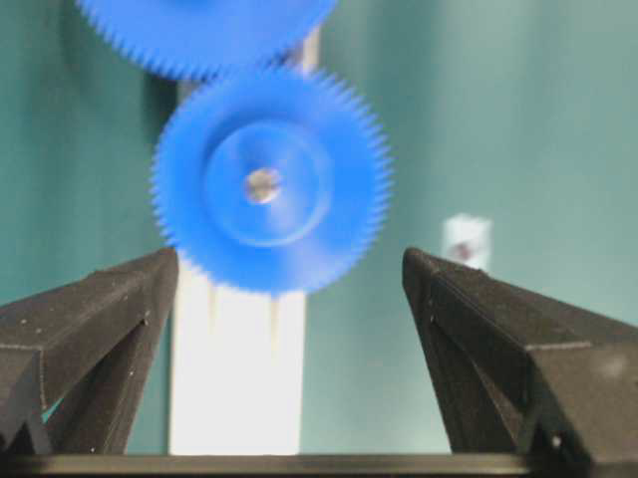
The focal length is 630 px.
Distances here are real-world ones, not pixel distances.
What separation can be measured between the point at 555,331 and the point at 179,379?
0.777 ft

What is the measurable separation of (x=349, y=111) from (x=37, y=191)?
0.17m

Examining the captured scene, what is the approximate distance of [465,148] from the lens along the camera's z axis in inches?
12.37

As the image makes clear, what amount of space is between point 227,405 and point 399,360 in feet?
0.29

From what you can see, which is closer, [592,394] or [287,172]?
[592,394]

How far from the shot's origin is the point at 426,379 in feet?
1.03

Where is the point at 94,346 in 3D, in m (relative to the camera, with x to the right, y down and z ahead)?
(-0.039, 0.021, 0.117)

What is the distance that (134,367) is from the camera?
5.45 inches

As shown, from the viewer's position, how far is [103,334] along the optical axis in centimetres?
12.1

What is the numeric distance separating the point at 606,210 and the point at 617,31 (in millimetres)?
87

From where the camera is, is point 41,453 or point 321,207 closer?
point 41,453

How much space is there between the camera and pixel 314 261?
0.26m

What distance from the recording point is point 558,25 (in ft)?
0.99

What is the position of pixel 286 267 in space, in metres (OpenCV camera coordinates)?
(-0.009, 0.013, 0.261)

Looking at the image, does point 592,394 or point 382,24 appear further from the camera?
point 382,24

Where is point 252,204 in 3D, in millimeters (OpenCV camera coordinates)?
(-22, -12, 259)

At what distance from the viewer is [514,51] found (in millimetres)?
306

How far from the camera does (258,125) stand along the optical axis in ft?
0.85

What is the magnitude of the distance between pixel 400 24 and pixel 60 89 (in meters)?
0.18

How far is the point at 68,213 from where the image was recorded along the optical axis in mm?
325

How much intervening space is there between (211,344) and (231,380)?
0.02 m
